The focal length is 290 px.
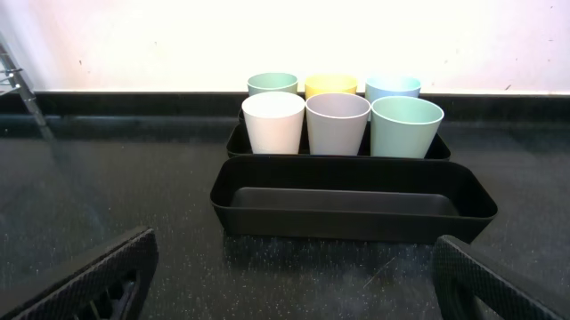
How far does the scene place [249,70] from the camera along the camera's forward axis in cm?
53.4

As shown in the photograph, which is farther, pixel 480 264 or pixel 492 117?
pixel 492 117

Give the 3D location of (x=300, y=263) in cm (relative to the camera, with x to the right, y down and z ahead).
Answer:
(2.0, 10.0, 28.0)

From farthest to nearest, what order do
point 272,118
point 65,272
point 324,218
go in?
point 272,118 > point 324,218 > point 65,272

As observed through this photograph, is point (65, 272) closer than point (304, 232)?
Yes

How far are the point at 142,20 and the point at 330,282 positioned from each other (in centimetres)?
51.6

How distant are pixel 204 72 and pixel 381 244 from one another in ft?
1.415

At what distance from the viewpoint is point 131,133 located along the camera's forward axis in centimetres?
52.1

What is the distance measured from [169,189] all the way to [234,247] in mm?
141

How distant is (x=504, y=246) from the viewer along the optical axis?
289 millimetres

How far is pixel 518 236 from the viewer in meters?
0.300

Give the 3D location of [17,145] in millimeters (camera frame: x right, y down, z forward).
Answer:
(-459, -27, 499)

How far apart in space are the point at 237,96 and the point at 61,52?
1.136ft

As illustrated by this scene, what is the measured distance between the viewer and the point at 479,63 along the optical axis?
0.495 meters

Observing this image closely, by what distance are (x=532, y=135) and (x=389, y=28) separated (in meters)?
0.299

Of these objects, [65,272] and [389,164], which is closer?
[65,272]

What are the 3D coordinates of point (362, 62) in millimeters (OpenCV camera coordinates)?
(147, -175, 511)

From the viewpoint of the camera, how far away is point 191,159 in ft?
1.453

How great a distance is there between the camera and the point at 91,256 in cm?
7.5

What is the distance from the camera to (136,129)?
1.751 ft

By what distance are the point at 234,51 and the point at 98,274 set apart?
50.2cm

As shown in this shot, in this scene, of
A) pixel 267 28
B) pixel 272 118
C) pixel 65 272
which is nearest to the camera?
pixel 65 272

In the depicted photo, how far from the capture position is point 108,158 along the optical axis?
1.489 feet
